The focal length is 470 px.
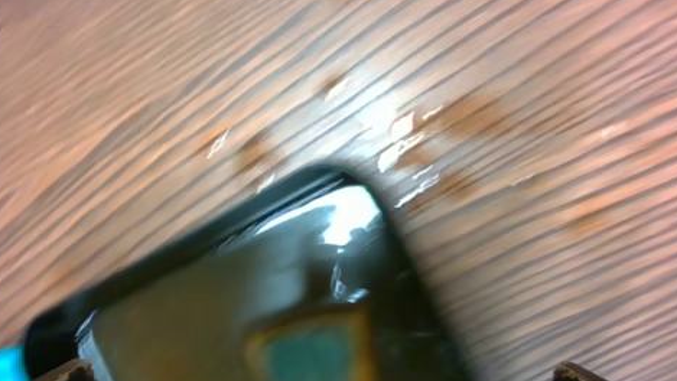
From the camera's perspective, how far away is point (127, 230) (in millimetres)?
242

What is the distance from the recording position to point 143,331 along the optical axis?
0.24 m

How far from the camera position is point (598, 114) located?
0.711 feet

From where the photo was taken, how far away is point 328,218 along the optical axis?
228 mm

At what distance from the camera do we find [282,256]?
0.23 meters

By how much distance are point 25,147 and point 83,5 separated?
0.274 feet

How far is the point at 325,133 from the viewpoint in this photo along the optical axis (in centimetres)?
23.1

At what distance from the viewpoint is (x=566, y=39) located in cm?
21.9

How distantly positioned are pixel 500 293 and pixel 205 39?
19.1cm

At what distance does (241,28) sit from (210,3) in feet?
0.07

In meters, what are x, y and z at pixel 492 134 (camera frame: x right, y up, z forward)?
(0.072, 0.026, 0.222)

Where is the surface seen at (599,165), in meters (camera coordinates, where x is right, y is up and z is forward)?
(0.118, 0.011, 0.216)

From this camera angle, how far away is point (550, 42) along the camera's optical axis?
0.22m

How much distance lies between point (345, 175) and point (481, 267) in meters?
0.08

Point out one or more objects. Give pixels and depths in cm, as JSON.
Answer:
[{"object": "green sponge", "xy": [325, 377], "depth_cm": 22.6}, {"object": "black tray", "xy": [168, 323], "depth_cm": 23.6}]
